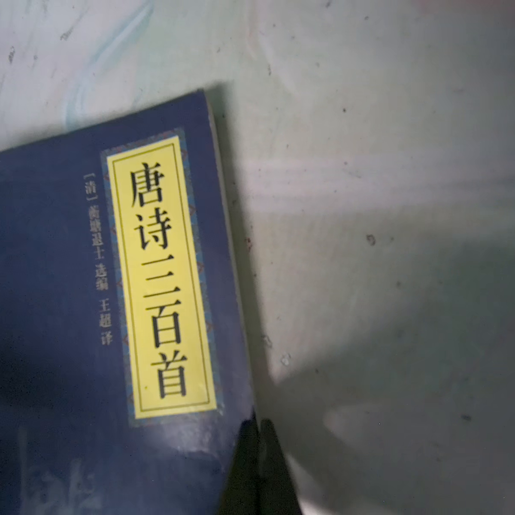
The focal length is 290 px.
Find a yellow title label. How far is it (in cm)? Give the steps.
Pixel: (173, 387)
Edge pixels: (144, 146), (176, 414)
Span in the image = sqrt((176 - 144)**2 + (414 - 146)**2) = 270 px
True span ~ 9.4 cm
Depth = focal length * true span / span in the image = 290 * 9.4 / 270 = 10.1 cm
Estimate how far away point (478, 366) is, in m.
0.084
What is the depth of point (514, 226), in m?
0.083
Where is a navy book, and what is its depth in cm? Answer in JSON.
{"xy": [79, 404], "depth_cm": 10.8}
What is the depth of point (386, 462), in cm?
9.1
